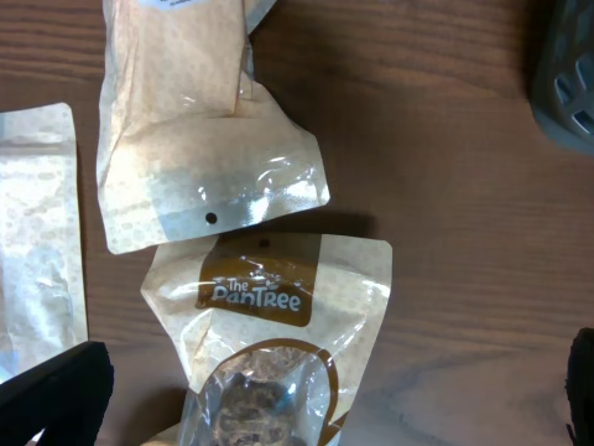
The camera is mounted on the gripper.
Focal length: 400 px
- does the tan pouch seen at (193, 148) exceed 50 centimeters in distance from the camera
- no
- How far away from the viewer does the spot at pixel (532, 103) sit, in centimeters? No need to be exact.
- 29 centimeters
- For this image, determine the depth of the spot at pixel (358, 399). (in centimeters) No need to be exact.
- 27 centimeters
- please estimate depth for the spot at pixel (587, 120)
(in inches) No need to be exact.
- 9 inches
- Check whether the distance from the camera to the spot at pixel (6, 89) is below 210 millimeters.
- no
